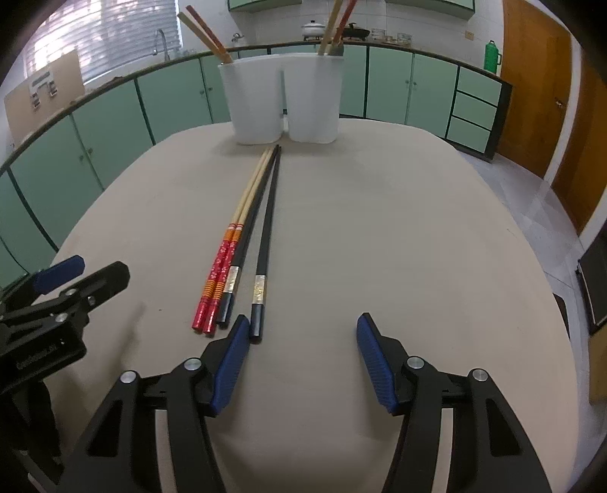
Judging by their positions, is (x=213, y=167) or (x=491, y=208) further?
(x=213, y=167)

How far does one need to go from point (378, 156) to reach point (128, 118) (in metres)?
1.421

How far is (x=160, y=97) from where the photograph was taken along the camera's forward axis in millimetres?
962

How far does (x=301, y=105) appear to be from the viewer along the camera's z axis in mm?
237

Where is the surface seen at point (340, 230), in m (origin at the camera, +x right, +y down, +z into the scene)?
(0.026, -0.021, 0.168)

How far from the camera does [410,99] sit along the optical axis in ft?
4.650

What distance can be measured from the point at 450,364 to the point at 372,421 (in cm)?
5.3

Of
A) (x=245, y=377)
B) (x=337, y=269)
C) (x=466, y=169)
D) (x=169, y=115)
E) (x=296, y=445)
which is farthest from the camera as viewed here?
(x=169, y=115)

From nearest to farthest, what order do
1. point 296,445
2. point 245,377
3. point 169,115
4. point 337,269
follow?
point 296,445 → point 245,377 → point 337,269 → point 169,115

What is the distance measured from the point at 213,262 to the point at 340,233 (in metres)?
0.093

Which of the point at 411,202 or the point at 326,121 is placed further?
the point at 326,121

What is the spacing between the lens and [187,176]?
0.800ft

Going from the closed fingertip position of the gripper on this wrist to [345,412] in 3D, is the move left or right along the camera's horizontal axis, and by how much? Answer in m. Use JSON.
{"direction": "right", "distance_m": 0.018}

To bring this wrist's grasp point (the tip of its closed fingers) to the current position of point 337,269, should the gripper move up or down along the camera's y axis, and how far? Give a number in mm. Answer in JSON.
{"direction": "up", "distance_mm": 30}

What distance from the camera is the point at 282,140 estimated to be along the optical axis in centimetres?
28.8

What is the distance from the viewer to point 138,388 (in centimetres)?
5.5

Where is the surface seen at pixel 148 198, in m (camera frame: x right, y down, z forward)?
(-0.183, -0.071, 0.222)

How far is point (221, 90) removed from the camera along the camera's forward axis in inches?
52.28

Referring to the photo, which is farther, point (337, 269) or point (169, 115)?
point (169, 115)

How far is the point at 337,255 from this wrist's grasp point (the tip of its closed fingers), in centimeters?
5.0

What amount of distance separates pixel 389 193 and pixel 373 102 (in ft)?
6.421

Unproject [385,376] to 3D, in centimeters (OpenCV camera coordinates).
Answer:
(2.9, 4.3, 7.3)

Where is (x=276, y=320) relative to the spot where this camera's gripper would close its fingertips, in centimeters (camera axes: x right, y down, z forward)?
(-1.6, -0.2, -0.4)

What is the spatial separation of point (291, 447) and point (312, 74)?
12.38 inches

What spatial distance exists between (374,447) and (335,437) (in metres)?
0.020

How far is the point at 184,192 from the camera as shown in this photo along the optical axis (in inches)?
8.67

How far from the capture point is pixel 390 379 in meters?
0.070
